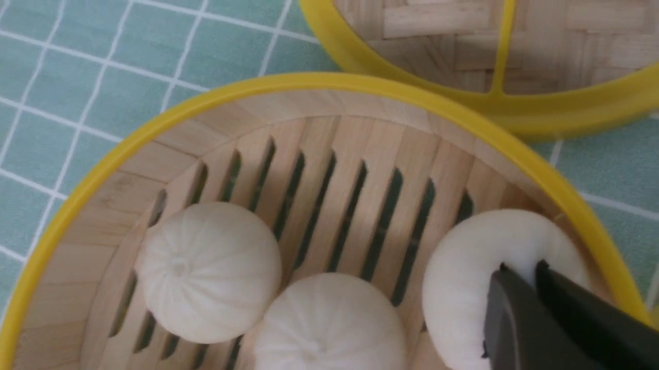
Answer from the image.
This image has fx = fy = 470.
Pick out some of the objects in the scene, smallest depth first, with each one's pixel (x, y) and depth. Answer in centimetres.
bamboo steamer basket: [538, 69], 18.4 cm
bamboo steamer basket: [350, 174], 19.1 cm

